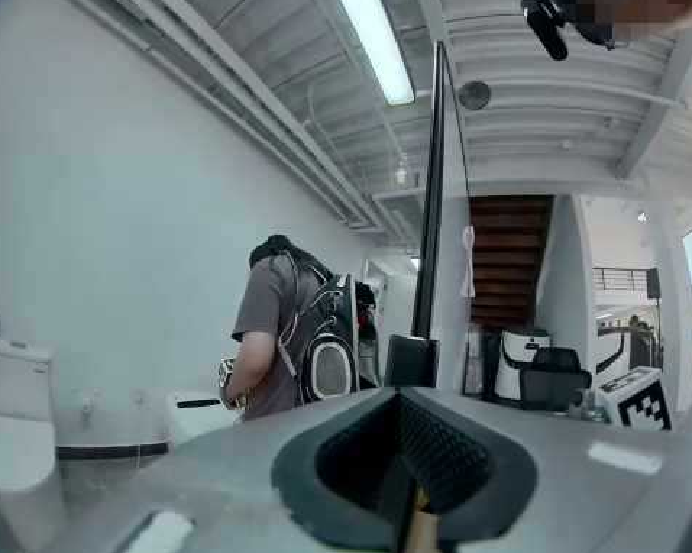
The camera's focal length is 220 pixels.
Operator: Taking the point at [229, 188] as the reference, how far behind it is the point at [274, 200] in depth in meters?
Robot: 0.40
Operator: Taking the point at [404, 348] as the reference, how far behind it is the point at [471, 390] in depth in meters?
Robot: 1.87
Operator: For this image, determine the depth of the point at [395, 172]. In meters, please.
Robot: 2.27
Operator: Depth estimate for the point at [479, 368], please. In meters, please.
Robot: 2.03
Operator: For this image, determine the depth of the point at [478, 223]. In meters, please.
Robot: 2.23
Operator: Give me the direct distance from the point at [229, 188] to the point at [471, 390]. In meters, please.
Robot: 3.18
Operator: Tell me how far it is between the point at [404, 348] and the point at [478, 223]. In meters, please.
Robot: 2.66
